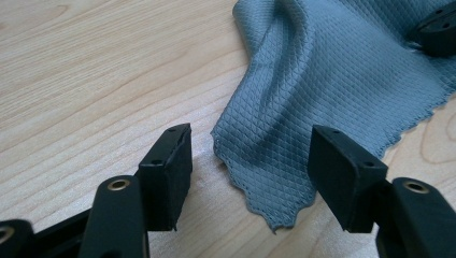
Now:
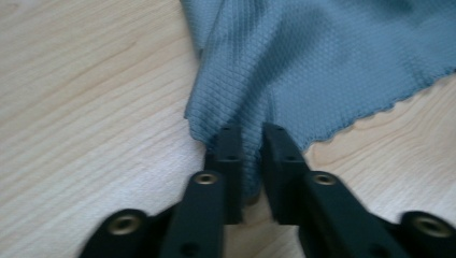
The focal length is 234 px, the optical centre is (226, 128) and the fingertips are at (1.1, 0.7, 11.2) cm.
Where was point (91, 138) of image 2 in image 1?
[142, 148]
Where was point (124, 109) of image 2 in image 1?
[177, 120]
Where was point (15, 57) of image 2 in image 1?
[64, 58]
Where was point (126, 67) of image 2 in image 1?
[177, 76]
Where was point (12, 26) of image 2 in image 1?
[62, 27]
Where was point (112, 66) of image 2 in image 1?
[163, 74]
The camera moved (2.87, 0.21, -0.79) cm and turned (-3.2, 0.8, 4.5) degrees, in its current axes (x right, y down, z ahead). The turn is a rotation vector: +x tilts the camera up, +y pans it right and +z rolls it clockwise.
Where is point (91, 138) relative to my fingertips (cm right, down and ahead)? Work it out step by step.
Match in image 1: (142, 148)
Lens distortion: small
Without the rotation = (142, 148) rotated by (3.2, -0.8, -4.5) degrees = (140, 142)
Parallax in x = 140 - 91 = 49 px
Pixels from centre = 140 - 226 = -86 px
Depth = (focal length · move right - pixels from centre · move ahead) / parallax = (234 · 2.87 - (-86) · (-0.79)) / 49 = (671.58 - 67.94) / 49 = 603.64 / 49 = 12.3 cm
Right of the camera = (x - centre x) · depth / focal length = (91 - 226) · 12.3 / 234 = -7.1 cm
Down from the camera = (y - centre y) · depth / focal length = (138 - 128) · 12.3 / 234 = 0.5 cm
Offset = (right, down, depth) - fingertips = (-7.1, 0.5, 12.3) - (1.1, 0.7, 11.2) = (-8.2, -0.2, 1.1) cm
Is that point where the fingertips would close? no
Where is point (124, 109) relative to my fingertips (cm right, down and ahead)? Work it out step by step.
Match in image 1: (177, 120)
Lens distortion: small
Without the rotation = (177, 120) rotated by (3.2, -0.8, -4.5) degrees = (172, 111)
Parallax in x = 172 - 124 = 48 px
Pixels from centre = 172 - 226 = -54 px
Depth = (focal length · move right - pixels from centre · move ahead) / parallax = (234 · 2.87 - (-54) · (-0.79)) / 48 = (671.58 - 42.66) / 48 = 628.92 / 48 = 13.1 cm
Right of the camera = (x - centre x) · depth / focal length = (124 - 226) · 13.1 / 234 = -5.7 cm
Down from the camera = (y - centre y) · depth / focal length = (109 - 128) · 13.1 / 234 = -1.1 cm
Offset = (right, down, depth) - fingertips = (-5.7, -1.1, 13.1) - (1.1, 0.7, 11.2) = (-6.8, -1.8, 1.9) cm
Is that point where the fingertips would close? no
